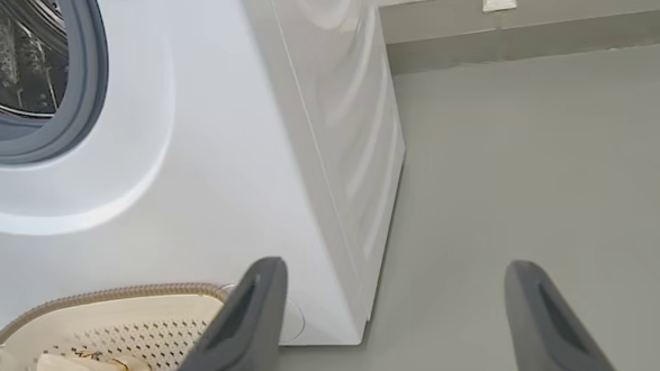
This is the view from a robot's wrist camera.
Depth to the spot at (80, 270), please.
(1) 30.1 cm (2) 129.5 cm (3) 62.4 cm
(3) 62.4 cm
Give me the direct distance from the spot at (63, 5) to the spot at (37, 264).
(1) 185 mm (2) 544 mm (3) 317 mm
(3) 317 mm
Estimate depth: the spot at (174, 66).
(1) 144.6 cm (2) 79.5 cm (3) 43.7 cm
(3) 43.7 cm
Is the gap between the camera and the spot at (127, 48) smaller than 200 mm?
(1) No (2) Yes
(1) No
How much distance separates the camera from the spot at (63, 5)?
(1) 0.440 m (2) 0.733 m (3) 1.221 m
(1) 0.440 m
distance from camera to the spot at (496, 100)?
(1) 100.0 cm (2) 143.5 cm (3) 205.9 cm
(1) 100.0 cm
